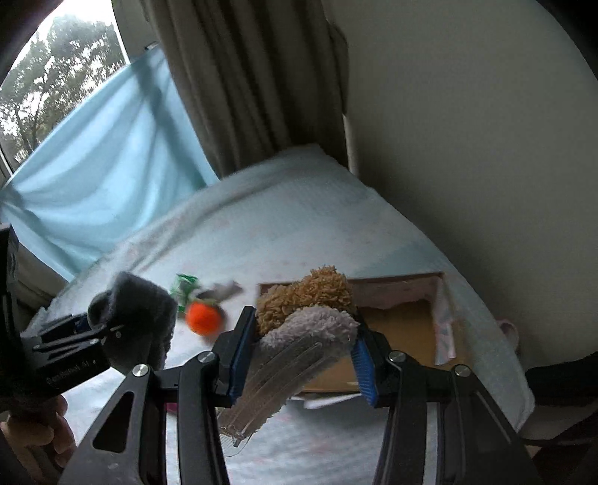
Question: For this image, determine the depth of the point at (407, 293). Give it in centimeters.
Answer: The depth is 33.7 centimeters.

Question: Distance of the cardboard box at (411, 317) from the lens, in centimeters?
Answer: It's roughly 36.2 centimeters from the lens.

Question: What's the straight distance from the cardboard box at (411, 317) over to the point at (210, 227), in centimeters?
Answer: Around 55.2 centimeters, point to point.

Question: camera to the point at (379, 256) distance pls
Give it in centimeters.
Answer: That's 46.4 centimeters.

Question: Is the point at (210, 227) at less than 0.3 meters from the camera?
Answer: no

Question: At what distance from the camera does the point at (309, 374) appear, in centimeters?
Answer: Looks like 10.1 centimeters.

